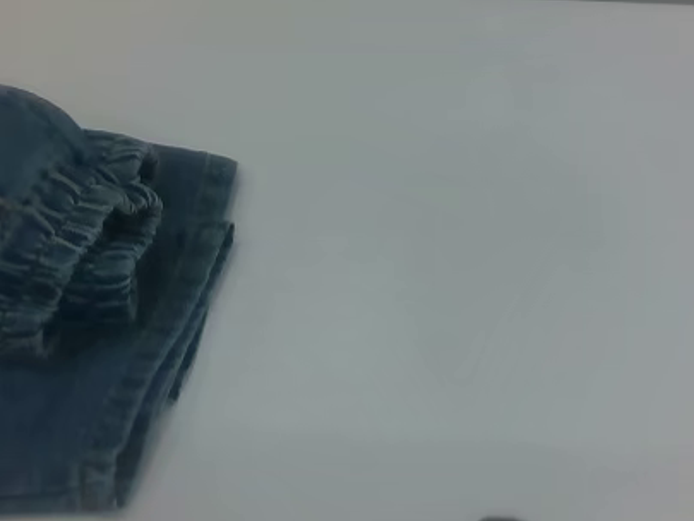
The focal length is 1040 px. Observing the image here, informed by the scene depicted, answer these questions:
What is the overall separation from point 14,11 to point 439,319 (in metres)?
0.384

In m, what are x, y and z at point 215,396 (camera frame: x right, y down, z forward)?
(-0.066, 0.068, 0.520)

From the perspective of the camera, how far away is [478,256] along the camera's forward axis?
0.589 metres

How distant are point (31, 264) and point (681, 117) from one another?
0.412 m

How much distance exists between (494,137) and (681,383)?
0.657 ft

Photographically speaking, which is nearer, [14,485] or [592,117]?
[14,485]

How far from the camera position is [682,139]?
0.659 metres

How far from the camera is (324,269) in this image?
579mm

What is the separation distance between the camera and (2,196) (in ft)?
1.660

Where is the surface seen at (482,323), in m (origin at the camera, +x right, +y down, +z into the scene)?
(0.072, 0.034, 0.557)

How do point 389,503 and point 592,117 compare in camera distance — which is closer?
point 389,503

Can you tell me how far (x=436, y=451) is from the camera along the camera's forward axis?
1.650ft

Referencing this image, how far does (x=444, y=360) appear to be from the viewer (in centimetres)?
54.0

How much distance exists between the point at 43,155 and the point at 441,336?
8.78 inches

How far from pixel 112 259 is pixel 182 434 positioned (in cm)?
9.3

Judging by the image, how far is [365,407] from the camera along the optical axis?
51.9 centimetres

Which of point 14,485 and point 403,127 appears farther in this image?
point 403,127

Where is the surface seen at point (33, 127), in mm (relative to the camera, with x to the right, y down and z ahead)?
(-159, -67, 535)

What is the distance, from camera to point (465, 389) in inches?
20.79

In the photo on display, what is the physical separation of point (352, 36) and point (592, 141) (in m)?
0.179

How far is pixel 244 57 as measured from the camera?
70.2cm
